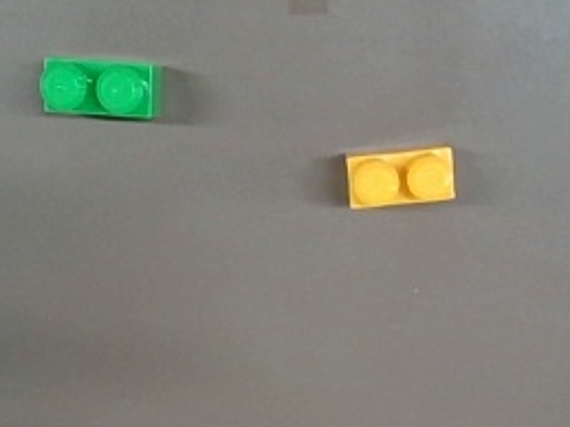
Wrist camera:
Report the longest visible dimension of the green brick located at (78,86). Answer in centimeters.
About 6.6 centimeters
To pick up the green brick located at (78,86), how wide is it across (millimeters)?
About 30 millimeters
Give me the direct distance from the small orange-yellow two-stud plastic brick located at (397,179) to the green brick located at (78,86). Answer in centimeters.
About 18.9 centimeters
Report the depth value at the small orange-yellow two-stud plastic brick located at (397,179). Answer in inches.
About 19.6 inches
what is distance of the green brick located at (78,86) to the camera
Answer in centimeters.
About 47.8 centimeters
